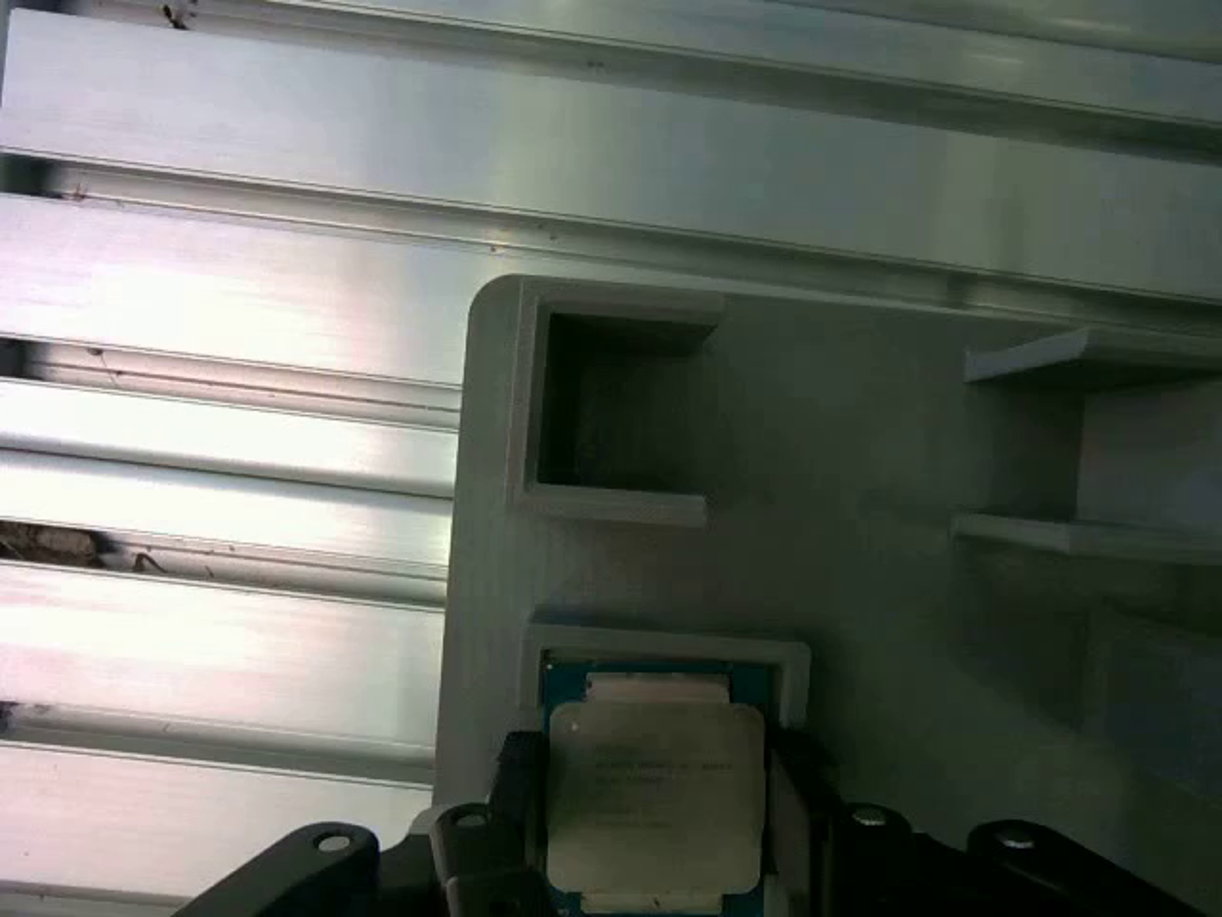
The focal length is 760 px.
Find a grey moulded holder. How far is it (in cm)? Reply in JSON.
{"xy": [600, 352], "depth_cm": 16.0}
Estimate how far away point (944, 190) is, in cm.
16.8
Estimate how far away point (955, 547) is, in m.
0.163
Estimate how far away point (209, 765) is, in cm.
16.7
